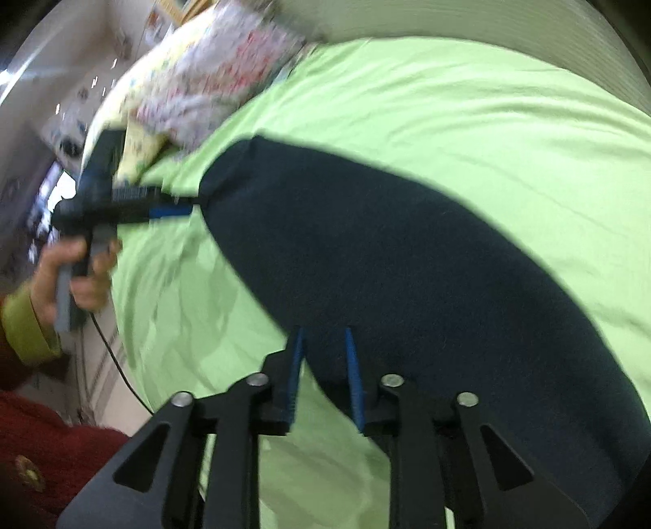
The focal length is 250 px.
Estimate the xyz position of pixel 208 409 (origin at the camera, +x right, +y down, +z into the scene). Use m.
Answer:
(-0.037, 0.045, 0.065)

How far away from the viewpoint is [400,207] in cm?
16.0

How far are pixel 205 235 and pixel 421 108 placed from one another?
0.279 metres

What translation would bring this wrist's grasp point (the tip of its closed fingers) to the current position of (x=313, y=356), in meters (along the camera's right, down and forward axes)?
(-0.008, 0.017, 0.020)

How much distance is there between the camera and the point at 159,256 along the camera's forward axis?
29.7cm

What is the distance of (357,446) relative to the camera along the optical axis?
0.124 metres

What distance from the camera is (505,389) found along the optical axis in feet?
0.324

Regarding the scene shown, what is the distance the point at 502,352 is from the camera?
0.108 metres

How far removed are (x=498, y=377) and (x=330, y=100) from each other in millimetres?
344

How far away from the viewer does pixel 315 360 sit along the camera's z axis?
0.148 m

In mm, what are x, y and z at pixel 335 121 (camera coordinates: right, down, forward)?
(13, -174, 258)

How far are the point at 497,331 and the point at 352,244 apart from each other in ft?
0.346

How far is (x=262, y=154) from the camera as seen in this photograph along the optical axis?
250 millimetres

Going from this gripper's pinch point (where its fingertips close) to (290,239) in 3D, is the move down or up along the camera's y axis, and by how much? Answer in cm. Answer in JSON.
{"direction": "up", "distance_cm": 5.9}

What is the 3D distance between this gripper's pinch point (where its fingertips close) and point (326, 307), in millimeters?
29

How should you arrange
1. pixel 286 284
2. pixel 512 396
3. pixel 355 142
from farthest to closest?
pixel 355 142
pixel 286 284
pixel 512 396

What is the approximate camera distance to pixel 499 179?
0.501 ft

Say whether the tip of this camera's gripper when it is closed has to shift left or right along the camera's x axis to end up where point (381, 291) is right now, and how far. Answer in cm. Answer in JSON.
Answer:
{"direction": "right", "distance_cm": 3.3}

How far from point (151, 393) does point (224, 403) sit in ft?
0.769

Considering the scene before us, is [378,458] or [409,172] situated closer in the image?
[378,458]

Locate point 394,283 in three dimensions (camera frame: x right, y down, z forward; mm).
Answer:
(41, 8, 145)

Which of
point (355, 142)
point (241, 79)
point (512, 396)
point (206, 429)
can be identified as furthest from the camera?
point (241, 79)

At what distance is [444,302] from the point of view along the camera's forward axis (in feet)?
0.429

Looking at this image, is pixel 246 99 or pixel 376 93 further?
pixel 246 99

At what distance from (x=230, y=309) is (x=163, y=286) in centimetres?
13.3

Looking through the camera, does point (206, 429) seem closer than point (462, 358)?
Yes

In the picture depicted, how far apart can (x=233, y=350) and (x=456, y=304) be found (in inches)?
6.73
